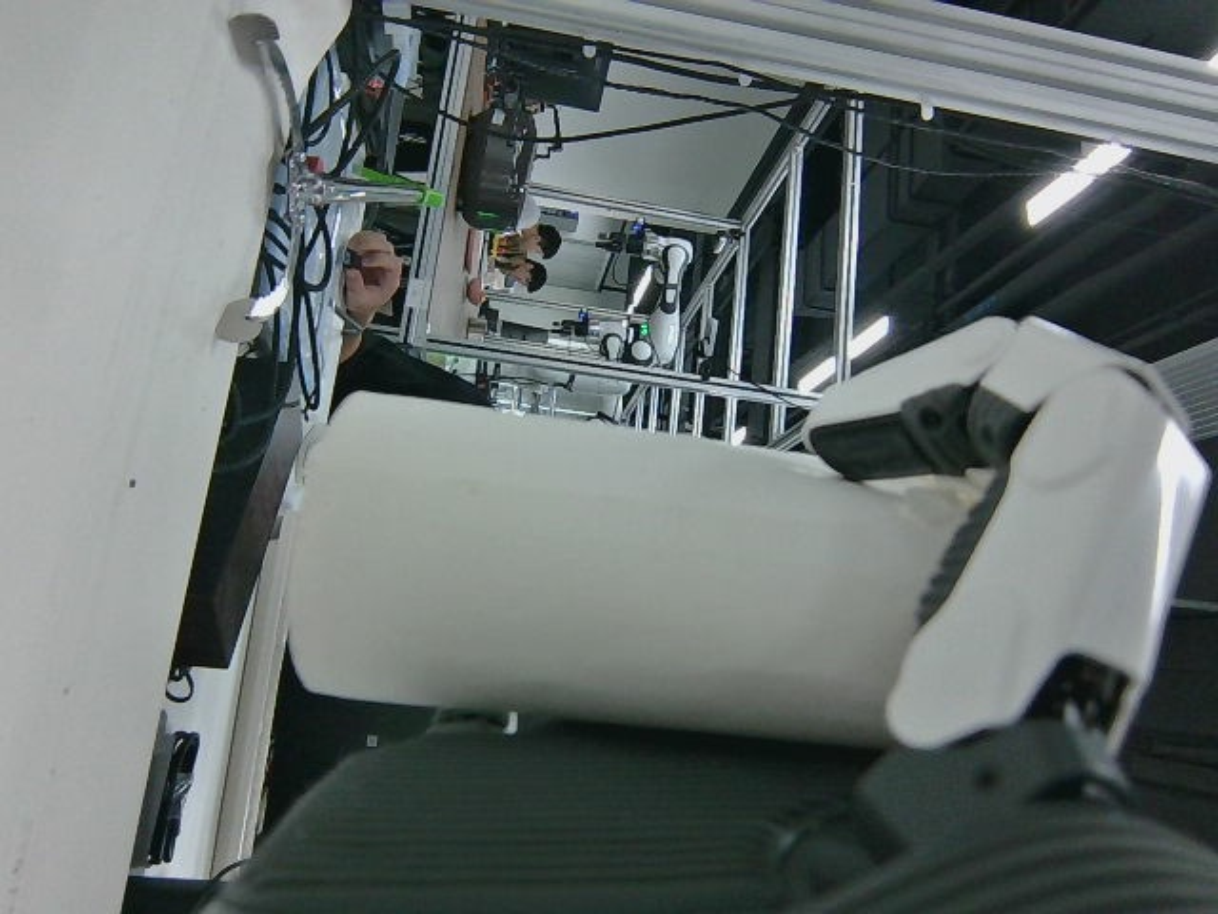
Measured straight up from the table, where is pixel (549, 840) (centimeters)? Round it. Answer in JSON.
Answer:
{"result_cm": 16}
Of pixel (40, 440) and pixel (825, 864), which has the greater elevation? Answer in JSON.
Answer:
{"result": "pixel (825, 864)"}
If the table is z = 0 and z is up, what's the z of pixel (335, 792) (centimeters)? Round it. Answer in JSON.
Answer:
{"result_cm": 14}
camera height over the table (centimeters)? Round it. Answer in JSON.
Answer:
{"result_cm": 15}
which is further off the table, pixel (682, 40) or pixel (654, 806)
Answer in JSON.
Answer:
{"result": "pixel (682, 40)"}
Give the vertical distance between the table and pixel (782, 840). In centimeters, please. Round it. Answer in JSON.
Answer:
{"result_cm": 18}
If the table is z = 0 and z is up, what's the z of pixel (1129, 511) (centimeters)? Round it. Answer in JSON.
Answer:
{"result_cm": 21}
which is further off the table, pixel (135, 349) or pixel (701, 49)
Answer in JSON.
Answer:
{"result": "pixel (701, 49)"}
